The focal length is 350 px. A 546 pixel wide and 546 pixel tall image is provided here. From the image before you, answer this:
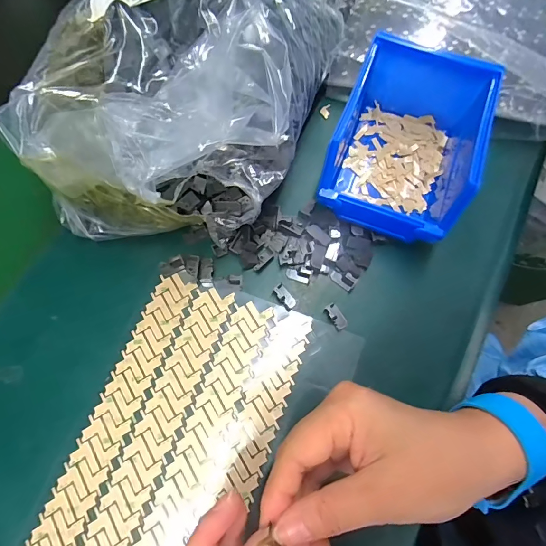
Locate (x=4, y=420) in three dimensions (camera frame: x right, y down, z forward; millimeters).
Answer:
(-209, 114, 272)

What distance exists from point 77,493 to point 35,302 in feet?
0.486

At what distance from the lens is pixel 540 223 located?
0.440 m

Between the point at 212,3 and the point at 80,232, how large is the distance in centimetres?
19.6

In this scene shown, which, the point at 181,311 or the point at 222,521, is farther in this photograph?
the point at 181,311

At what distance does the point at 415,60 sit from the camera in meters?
0.295

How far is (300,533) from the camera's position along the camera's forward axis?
159mm

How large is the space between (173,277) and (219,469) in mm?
150

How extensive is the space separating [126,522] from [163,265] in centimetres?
18.7

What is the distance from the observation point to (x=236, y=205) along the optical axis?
0.863ft

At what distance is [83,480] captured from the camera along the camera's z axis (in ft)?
0.813

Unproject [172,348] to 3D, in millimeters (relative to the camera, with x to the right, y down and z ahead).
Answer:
(-80, 60, 277)

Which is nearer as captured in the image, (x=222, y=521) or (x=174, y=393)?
(x=222, y=521)

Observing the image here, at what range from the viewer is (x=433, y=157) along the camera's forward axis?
325 millimetres

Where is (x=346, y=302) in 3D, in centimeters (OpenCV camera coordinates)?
(6.0, 2.4, 28.9)

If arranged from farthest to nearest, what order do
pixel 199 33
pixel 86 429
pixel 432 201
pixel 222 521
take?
pixel 432 201 → pixel 86 429 → pixel 199 33 → pixel 222 521

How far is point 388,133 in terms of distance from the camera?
33.5 cm

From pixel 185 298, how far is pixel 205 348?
0.147 feet

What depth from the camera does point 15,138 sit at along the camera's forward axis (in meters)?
0.232

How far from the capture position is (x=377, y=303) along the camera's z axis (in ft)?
0.954

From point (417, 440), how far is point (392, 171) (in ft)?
0.774

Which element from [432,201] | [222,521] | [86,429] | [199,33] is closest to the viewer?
[222,521]

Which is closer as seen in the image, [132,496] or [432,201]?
[132,496]
